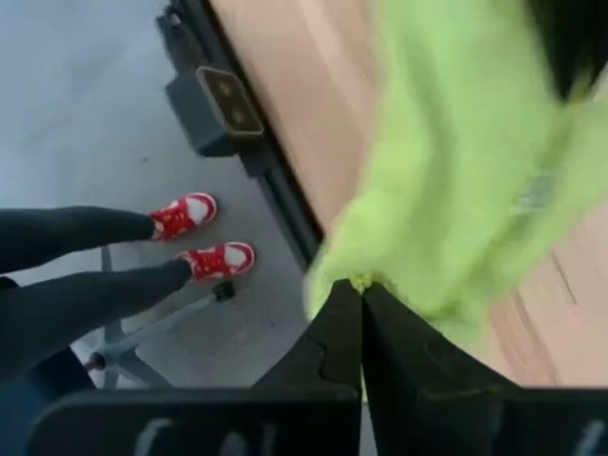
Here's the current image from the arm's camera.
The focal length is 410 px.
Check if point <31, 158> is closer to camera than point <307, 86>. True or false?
false

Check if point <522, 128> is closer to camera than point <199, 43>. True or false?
true

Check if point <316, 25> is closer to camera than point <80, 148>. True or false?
true

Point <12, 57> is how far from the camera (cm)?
135.3 centimetres

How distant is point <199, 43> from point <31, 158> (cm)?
139.8 centimetres

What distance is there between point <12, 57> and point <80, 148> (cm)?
36.9 centimetres

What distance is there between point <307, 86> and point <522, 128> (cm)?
13.2 centimetres

